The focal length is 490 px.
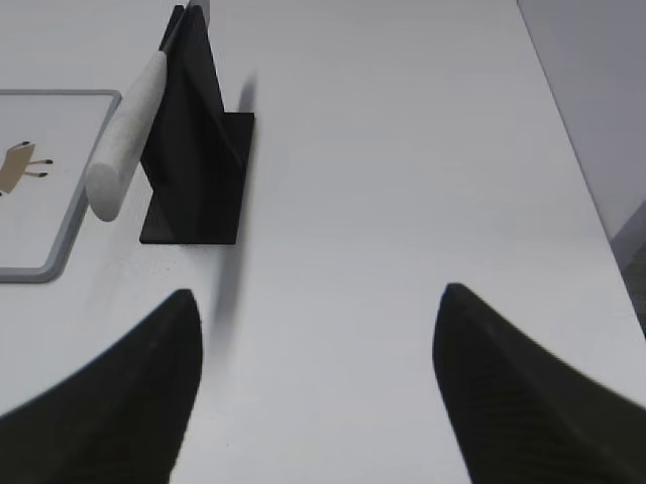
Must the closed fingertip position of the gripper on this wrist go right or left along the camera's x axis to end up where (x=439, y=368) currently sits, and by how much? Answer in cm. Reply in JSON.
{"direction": "right", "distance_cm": 2.8}

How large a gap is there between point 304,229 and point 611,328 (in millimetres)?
240

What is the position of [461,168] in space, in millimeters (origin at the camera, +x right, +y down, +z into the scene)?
(124, -49, 448)

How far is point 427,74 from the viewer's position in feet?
1.720

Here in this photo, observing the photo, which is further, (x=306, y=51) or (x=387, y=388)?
(x=306, y=51)

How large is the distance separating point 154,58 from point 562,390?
321 millimetres

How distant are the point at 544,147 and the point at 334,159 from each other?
19.5cm

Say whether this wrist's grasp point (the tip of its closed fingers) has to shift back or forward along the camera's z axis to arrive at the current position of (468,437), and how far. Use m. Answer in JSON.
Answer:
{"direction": "back", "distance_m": 0.020}

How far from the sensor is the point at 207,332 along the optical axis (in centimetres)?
36.0

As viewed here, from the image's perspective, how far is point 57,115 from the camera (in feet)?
1.596

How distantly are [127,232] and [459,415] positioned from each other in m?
0.363

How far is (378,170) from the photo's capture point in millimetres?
448

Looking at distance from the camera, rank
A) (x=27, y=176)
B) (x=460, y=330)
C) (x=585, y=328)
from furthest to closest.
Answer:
(x=27, y=176), (x=585, y=328), (x=460, y=330)

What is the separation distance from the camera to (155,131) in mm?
313

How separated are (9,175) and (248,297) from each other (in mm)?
250

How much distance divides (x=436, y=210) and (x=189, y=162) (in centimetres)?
20.6

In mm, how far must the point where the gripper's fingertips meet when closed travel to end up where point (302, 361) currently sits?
237

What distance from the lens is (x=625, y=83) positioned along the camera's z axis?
39.2 centimetres

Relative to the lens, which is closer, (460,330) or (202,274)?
(460,330)

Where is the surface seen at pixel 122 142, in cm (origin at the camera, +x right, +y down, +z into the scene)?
(-10.8, -4.3, 26.7)

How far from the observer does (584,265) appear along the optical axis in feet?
1.279

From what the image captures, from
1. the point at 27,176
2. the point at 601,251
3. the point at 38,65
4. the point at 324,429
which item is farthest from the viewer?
the point at 38,65

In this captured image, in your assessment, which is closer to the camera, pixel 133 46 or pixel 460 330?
pixel 460 330

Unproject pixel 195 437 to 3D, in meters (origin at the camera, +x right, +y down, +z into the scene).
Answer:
(-0.083, 0.136, 0.318)

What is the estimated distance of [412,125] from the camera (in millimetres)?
481

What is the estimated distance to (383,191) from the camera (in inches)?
17.11

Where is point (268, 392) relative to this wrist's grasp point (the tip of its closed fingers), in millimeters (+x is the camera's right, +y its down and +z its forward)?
(-36, 89, 213)
